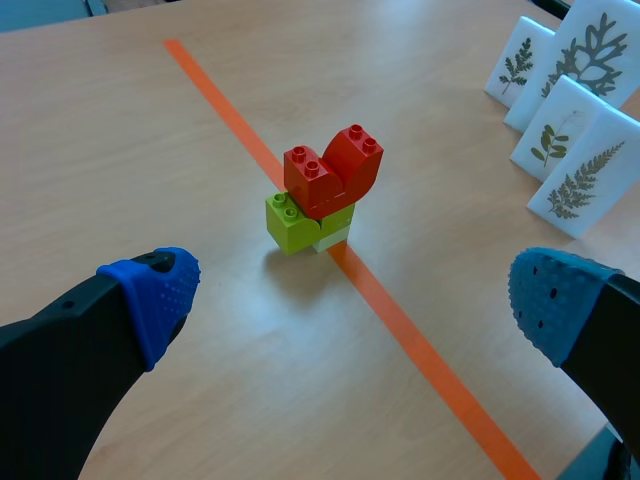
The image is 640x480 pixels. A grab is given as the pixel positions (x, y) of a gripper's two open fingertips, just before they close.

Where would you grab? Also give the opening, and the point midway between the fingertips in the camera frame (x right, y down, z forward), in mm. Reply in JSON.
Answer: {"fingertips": [[273, 172], [382, 168]], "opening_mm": 80, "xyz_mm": [4, -56, 284]}

